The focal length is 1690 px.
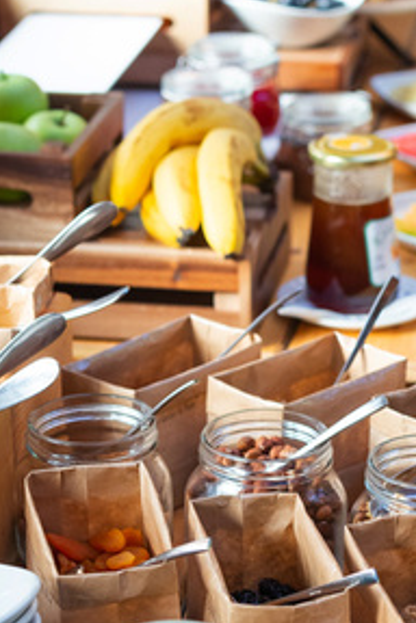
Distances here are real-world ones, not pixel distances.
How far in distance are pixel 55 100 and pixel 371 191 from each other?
0.49 meters

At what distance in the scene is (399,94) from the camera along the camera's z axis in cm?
238

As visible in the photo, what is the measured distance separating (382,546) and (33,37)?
4.32 feet

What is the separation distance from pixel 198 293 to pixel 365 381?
49cm

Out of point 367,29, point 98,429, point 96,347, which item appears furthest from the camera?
point 367,29

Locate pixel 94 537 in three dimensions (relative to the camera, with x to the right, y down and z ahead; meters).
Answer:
(-0.08, 0.16, 1.21)

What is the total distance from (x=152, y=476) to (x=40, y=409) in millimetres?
100

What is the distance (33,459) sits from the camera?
1.29m

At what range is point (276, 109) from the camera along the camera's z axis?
6.98 feet

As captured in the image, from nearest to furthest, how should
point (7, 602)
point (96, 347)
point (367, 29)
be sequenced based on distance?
point (7, 602) → point (96, 347) → point (367, 29)

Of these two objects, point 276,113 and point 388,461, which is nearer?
point 388,461

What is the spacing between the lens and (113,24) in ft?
7.65

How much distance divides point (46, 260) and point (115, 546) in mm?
312

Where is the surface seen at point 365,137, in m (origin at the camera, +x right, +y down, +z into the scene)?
(0.16, -0.17, 1.67)

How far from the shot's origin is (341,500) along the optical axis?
120 centimetres

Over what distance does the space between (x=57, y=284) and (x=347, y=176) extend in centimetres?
35

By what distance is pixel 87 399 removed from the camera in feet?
4.18

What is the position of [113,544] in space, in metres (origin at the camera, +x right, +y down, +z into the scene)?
(-0.07, 0.16, 1.18)

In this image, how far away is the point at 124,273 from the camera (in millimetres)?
1763

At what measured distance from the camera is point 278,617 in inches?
41.9

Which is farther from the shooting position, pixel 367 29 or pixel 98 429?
pixel 367 29

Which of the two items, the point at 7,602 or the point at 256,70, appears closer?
the point at 7,602

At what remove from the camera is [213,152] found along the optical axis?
1.79 metres
